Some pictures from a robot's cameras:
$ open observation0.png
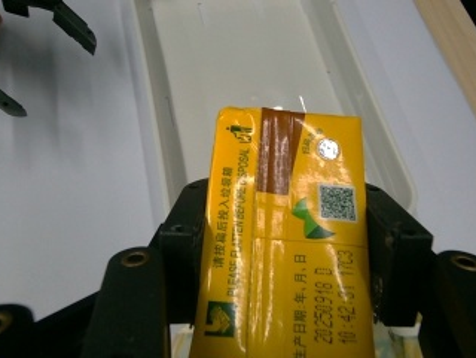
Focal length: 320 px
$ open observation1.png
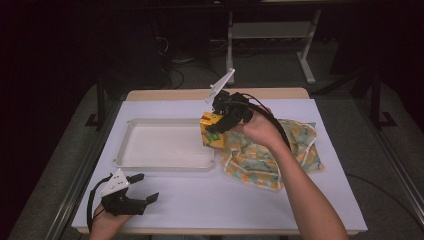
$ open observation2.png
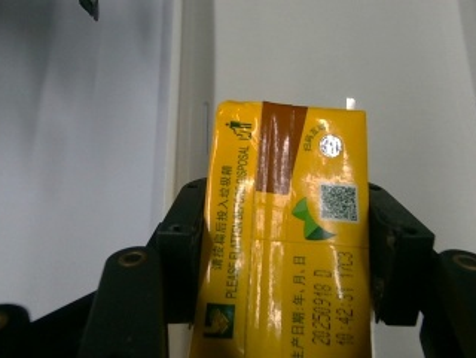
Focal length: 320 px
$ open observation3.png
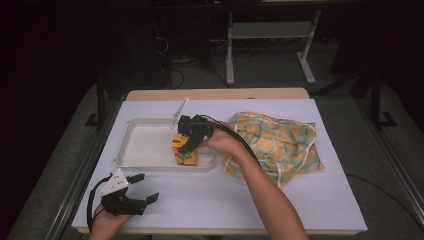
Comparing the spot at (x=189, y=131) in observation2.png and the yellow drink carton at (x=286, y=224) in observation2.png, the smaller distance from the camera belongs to the yellow drink carton at (x=286, y=224) in observation2.png.
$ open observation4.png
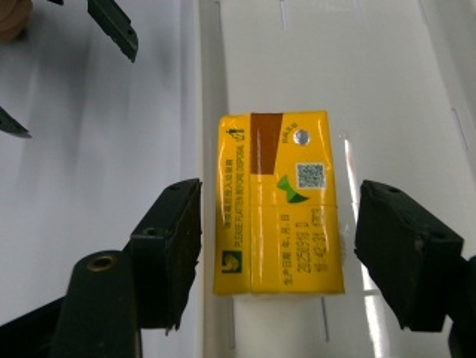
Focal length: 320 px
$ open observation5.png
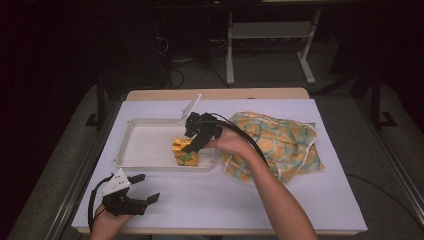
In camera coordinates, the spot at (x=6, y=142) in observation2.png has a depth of 19.9 centimeters.
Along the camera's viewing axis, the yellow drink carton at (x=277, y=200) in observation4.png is 10.8 centimeters out.
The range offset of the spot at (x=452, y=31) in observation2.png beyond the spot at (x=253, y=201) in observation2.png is 12.8 centimeters.
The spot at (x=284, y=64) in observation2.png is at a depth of 20.8 centimeters.
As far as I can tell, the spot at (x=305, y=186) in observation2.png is 8.3 centimeters from the camera.
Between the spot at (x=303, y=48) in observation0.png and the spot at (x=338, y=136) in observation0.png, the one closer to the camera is the spot at (x=338, y=136) in observation0.png.
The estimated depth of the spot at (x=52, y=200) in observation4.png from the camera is 22.4 centimeters.
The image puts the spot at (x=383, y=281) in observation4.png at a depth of 8.4 centimeters.
